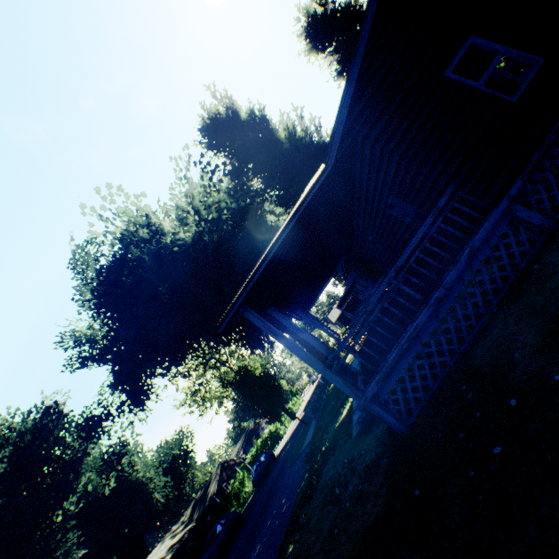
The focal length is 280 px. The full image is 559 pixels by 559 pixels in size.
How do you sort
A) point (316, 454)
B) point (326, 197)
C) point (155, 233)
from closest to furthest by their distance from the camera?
1. point (326, 197)
2. point (316, 454)
3. point (155, 233)

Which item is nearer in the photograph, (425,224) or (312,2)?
(425,224)

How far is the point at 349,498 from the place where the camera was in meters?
6.36

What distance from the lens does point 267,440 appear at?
48554mm

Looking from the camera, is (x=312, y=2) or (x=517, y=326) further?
(x=312, y=2)

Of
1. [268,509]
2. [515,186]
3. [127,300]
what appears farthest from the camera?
[127,300]

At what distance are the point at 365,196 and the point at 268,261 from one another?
16.4 ft

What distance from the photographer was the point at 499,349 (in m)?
4.65

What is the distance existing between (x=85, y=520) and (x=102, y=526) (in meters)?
4.75

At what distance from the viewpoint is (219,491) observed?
45861 mm

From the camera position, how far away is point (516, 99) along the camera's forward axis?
5.96m

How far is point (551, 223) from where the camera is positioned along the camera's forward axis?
556 centimetres

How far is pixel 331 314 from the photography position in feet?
227

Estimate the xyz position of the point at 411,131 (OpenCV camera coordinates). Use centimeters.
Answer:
(297, -333, 643)

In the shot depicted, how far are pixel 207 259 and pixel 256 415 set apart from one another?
1416cm

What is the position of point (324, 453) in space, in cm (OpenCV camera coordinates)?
(180, 696, 1135)

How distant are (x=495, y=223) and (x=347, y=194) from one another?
434 centimetres

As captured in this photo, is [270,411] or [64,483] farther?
[64,483]

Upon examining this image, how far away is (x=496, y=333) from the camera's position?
5059mm

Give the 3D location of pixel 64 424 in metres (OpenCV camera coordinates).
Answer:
(-21.95, 14.76, 28.97)

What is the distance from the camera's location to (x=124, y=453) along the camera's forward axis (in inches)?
1231

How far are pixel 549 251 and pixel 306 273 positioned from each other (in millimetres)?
6950

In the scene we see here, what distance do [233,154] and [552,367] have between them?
77.3ft
